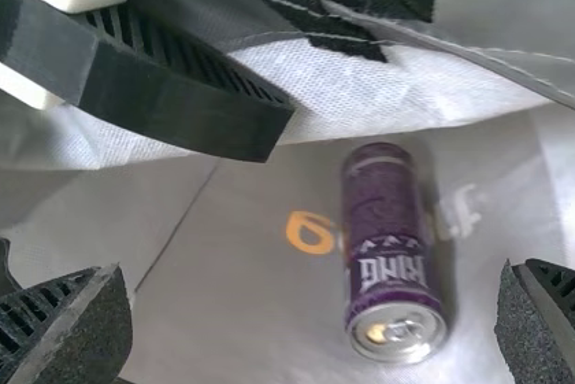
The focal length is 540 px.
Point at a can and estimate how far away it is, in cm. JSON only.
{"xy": [386, 246], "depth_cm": 30.7}
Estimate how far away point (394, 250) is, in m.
0.30
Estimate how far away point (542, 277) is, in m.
0.10
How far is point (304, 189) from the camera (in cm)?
41.3
